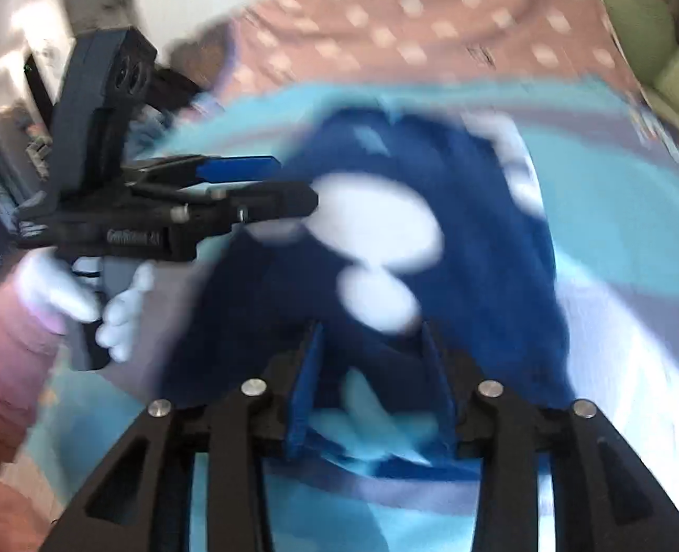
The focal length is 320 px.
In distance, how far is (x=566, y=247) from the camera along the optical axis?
206mm

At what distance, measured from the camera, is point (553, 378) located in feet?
0.363

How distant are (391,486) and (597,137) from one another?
1.616 feet

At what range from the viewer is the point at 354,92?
73.0 cm

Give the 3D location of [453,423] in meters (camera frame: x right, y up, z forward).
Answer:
(0.027, -0.037, 0.069)

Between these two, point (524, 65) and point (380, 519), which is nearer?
point (380, 519)

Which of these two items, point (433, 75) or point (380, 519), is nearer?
point (380, 519)

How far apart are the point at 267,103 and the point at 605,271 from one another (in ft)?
2.734

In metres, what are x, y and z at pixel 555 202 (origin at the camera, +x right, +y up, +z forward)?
(0.194, 0.063, 0.238)

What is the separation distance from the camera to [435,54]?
2.308 feet

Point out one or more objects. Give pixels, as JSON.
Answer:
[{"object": "dark blue garment", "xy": [477, 228]}, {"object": "pink sleeve", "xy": [5, 348]}]

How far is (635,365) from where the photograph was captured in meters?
0.138

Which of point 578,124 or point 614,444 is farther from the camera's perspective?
point 578,124

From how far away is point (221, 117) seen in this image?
0.814 meters

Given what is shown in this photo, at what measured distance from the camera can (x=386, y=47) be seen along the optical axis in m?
0.778

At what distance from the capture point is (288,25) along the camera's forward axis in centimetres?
96.0

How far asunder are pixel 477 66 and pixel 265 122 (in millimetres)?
578

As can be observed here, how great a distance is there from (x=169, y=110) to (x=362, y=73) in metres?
0.858
